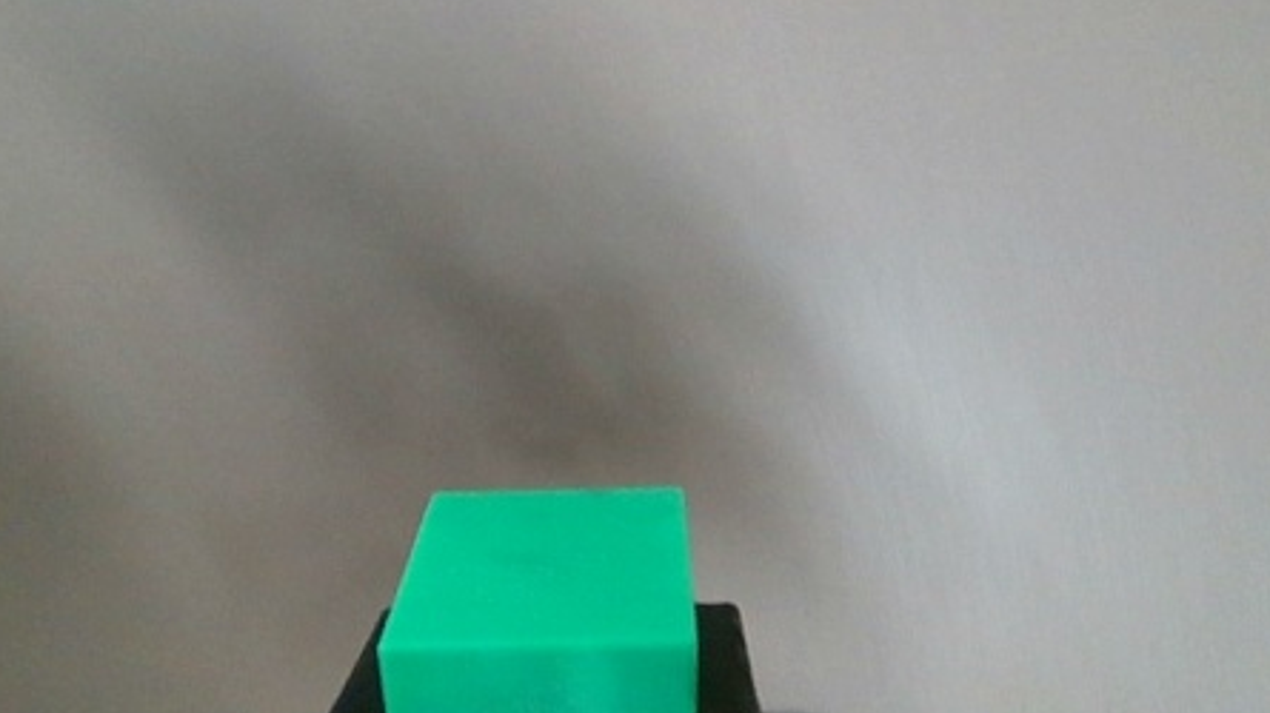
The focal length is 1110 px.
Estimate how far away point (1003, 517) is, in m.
0.226
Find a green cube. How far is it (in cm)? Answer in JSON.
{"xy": [540, 634], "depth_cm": 11.9}
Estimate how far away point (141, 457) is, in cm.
24.1
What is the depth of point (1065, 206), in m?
0.225
